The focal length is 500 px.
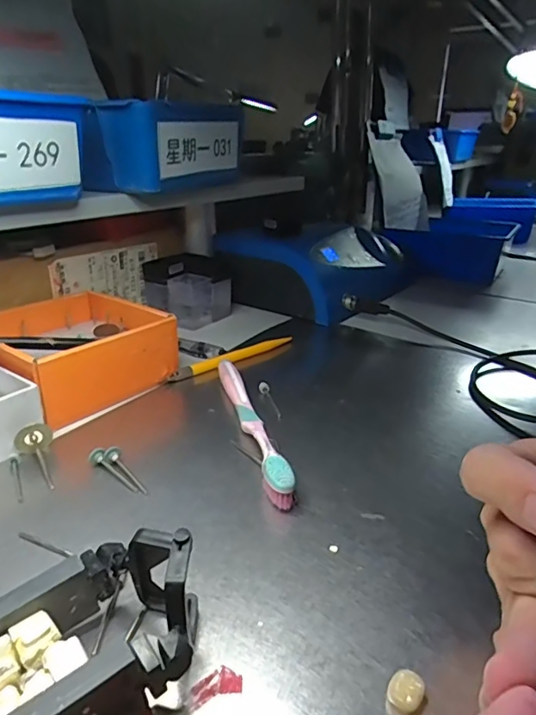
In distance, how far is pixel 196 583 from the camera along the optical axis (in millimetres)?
217

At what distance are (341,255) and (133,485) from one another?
37.2cm

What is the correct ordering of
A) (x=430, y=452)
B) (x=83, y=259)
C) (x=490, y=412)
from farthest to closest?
(x=83, y=259) → (x=490, y=412) → (x=430, y=452)

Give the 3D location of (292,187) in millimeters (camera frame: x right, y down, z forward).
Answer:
(30, -209, 621)

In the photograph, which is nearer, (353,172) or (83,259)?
(83,259)

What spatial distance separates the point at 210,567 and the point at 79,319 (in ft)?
0.983

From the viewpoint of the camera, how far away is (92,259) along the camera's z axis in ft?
1.547

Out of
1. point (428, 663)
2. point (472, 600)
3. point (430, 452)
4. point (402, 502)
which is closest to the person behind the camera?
point (428, 663)

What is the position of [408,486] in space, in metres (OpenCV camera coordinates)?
(0.078, 0.072, 0.280)

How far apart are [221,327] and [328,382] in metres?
0.177

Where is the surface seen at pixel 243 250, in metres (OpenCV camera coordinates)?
(-0.028, -0.119, 0.563)

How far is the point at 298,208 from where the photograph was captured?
790mm

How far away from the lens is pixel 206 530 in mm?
246

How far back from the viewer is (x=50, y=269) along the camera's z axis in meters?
0.440

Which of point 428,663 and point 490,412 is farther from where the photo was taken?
point 490,412

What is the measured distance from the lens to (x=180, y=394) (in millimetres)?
399

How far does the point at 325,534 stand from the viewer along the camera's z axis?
9.61 inches

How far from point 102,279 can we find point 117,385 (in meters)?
0.159

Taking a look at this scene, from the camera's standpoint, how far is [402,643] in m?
0.194

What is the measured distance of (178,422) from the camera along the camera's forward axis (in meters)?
0.346

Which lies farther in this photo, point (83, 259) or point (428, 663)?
point (83, 259)

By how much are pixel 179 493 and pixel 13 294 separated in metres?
0.253

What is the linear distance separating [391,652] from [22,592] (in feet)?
0.447
